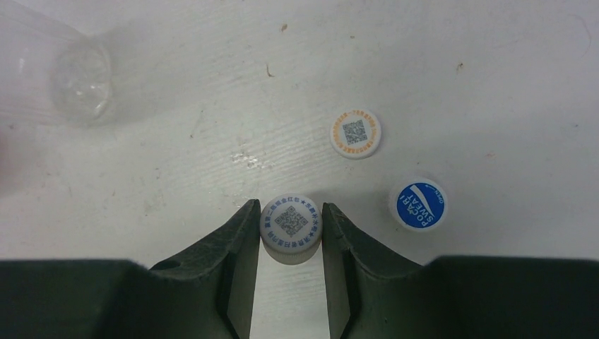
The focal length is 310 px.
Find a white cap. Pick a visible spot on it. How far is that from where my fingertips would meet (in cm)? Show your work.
Where the fingertips would meet: at (290, 206), depth ≈ 14.9 cm
White cap: at (292, 217), depth ≈ 14.1 cm
Forward = object depth − fingertip depth = 14.1 − 14.9 = -0.8 cm
Right of the fingertips ≈ 0.1 cm
Down from the fingertips ≈ 0.4 cm
Distance = √(forward² + right² + down²) = √((-0.8)² + 0.1² + 0.4²) = 0.9 cm
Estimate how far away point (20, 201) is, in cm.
22.5
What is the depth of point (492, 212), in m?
0.17
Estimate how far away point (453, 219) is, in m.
0.17
